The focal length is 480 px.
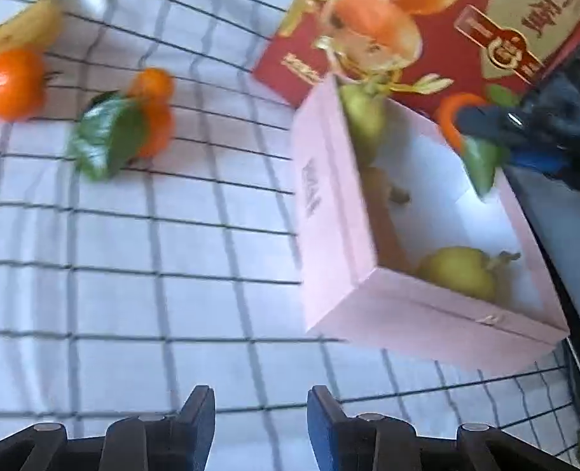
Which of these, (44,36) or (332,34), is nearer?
(44,36)

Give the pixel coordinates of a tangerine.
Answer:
(13, 85)

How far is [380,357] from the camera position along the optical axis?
291 mm

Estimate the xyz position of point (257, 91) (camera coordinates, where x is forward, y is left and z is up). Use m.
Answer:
(0.415, 0.028, 0.130)

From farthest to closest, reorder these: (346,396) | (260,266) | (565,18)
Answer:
(565,18)
(260,266)
(346,396)

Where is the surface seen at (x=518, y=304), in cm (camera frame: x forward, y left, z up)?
(35.8, -18.9, -5.3)

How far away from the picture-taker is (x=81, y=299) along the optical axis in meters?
0.22

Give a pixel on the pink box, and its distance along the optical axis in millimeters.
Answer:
(340, 218), 273 millimeters

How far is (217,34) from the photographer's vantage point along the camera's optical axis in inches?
15.30

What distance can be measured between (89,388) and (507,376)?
0.31m

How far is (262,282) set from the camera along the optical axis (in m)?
0.28

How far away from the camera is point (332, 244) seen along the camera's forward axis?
27.2 centimetres

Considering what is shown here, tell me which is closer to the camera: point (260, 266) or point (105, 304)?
point (105, 304)

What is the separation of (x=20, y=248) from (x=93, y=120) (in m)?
0.08

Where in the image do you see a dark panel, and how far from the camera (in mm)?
[569, 257], 411 mm

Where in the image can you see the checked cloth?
(3,276)

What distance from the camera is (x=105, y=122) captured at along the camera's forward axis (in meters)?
0.25

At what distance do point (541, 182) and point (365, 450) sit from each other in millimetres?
448

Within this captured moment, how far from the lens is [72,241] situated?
23.3cm

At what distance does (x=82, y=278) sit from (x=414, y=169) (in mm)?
311

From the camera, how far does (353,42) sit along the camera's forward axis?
0.38m
